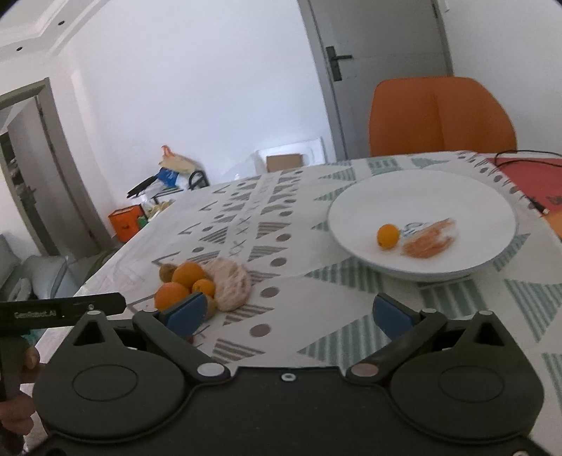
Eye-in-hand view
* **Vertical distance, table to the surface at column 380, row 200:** 17 mm
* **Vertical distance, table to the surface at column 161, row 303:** 28 mm
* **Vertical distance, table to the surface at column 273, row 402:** 123 mm
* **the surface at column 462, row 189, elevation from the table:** 26 mm
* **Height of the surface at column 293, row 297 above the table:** 0 mm
